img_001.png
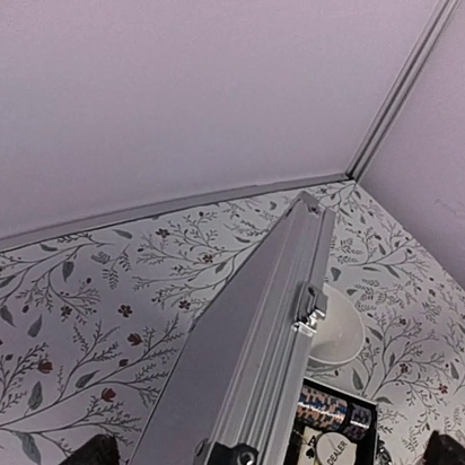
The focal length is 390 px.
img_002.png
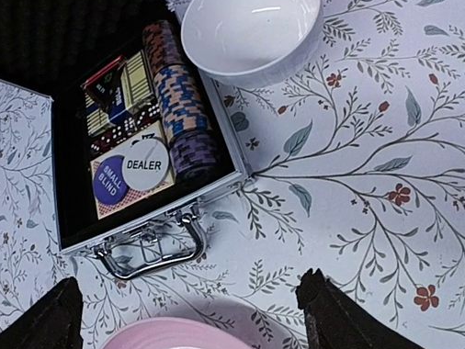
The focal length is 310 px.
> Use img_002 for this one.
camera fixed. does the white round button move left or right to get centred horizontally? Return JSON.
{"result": "right"}
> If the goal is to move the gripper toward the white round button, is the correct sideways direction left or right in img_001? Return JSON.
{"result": "right"}
